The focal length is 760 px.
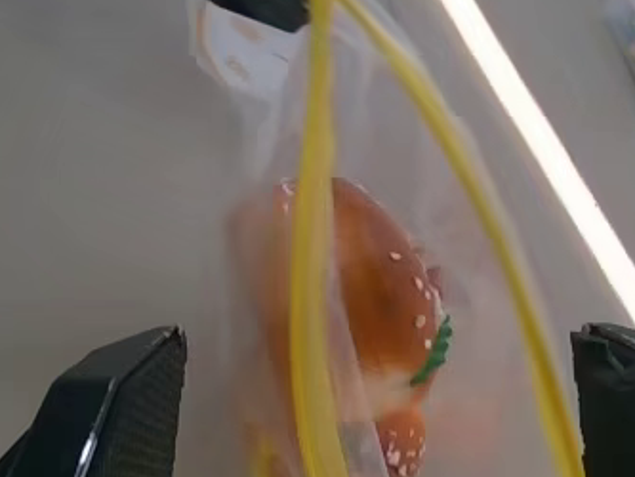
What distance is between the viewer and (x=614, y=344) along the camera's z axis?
0.091 metres

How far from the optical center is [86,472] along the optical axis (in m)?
0.064

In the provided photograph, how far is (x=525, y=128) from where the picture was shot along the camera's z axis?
1.303 ft

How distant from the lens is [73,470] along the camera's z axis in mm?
64

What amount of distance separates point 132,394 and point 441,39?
343 mm

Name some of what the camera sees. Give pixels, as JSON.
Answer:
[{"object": "yellow seal strip", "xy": [313, 386]}]

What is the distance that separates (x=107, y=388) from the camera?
74 millimetres

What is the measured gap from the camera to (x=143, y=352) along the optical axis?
8.5cm

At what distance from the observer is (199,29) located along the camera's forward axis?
0.281 m

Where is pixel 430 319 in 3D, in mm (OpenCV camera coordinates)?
(31, 22, 207)

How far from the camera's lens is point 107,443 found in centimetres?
6.8

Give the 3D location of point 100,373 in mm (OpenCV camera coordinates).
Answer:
(-23, 14, 77)

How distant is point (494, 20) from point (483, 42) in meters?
0.024
